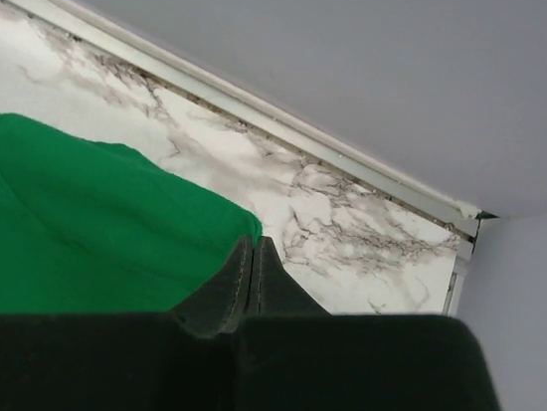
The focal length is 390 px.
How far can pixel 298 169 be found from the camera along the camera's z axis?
37.9cm

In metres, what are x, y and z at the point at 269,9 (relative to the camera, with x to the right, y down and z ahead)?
(-0.003, -0.142, 0.277)

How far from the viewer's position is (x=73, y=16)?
337 mm

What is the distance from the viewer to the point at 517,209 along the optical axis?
0.414 m

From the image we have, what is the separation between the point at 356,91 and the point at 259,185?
0.394ft

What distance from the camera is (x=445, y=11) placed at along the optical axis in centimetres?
22.7

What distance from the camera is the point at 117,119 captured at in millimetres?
335

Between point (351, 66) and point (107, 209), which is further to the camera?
point (351, 66)

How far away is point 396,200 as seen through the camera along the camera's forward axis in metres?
0.409

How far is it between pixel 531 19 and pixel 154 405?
0.265m

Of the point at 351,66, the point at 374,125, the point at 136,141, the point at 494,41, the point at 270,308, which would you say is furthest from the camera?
the point at 374,125

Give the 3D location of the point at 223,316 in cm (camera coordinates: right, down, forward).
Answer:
(-1.0, 2.2, 7.8)

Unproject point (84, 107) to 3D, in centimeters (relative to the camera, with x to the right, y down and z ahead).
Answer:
(-16.2, -8.3, 32.8)

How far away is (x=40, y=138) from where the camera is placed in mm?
254

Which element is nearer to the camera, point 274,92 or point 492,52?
point 492,52

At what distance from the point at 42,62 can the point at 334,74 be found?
247 millimetres

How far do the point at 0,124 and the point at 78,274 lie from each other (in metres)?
0.112

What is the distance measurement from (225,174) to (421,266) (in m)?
0.220

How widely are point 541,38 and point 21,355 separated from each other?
28.1 centimetres

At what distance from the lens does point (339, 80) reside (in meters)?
0.322

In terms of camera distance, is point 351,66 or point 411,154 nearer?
point 351,66

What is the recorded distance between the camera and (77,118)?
32.5cm

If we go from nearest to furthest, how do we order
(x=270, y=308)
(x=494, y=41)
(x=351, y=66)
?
(x=270, y=308) < (x=494, y=41) < (x=351, y=66)
